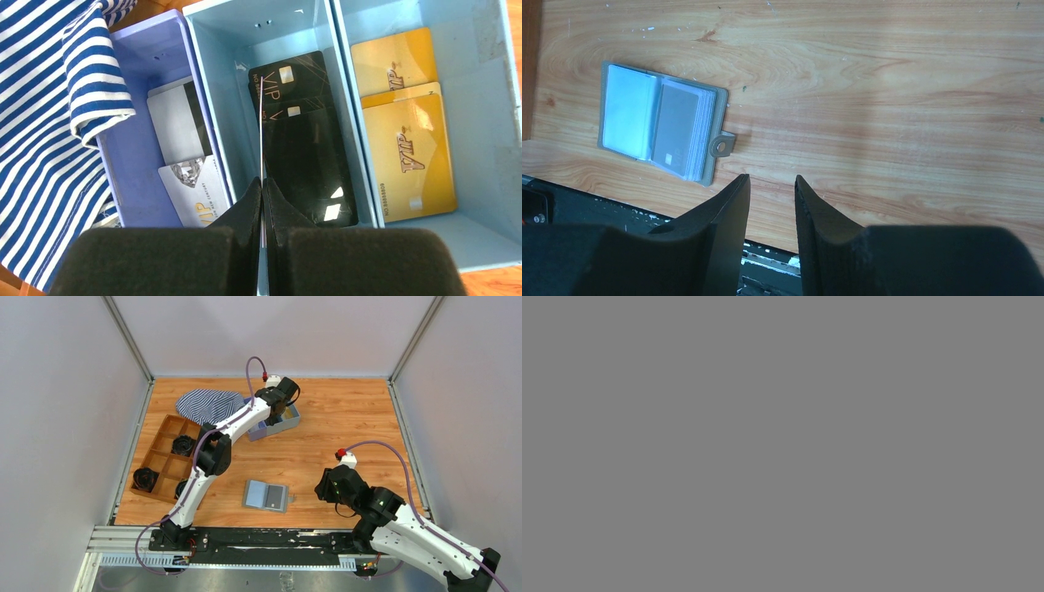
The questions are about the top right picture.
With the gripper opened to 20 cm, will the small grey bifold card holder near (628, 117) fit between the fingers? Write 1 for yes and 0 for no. 1
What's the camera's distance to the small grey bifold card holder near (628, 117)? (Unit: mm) 296 mm
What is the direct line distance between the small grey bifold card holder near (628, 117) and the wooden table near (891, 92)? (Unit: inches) 10.8 in
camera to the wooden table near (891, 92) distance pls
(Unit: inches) 8.5 in
